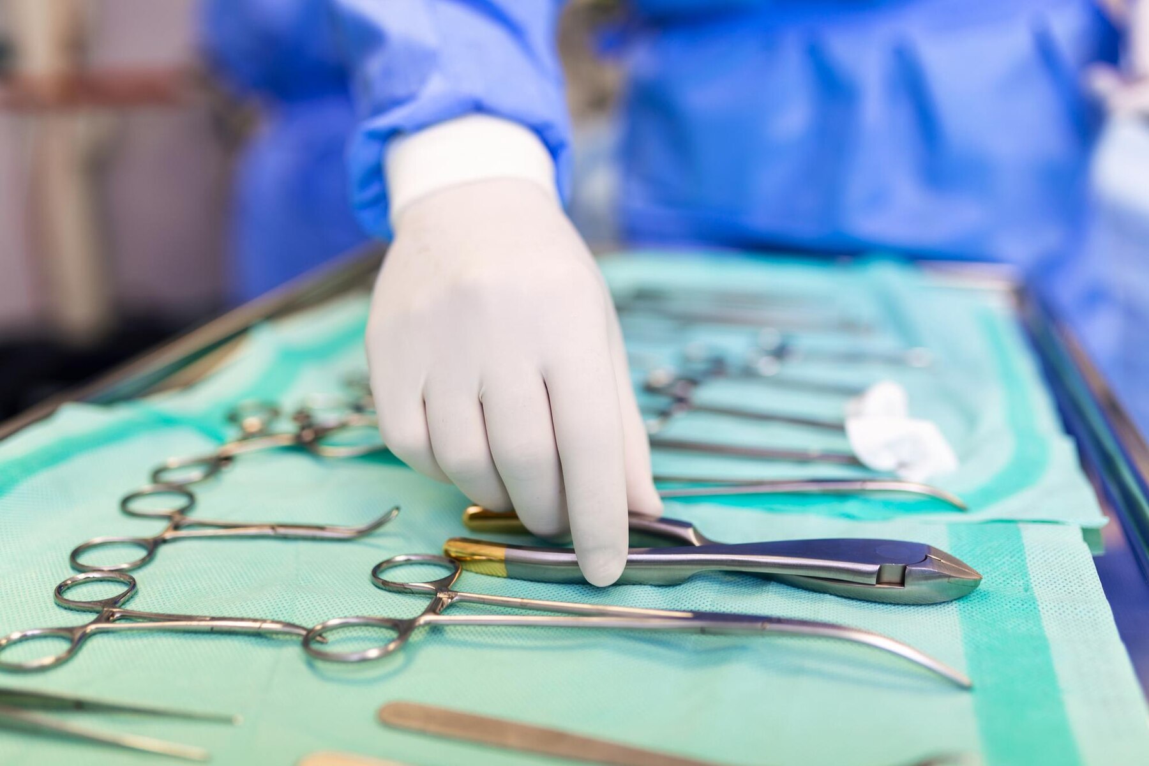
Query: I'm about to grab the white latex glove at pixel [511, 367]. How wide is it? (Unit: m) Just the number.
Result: 0.090
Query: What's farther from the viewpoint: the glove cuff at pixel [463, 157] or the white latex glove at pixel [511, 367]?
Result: glove cuff
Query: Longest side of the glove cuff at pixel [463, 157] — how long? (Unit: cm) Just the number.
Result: 6.8
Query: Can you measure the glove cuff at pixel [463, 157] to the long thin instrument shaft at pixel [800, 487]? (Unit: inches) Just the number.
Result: 7.4
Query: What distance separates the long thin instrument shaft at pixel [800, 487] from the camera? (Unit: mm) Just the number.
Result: 469
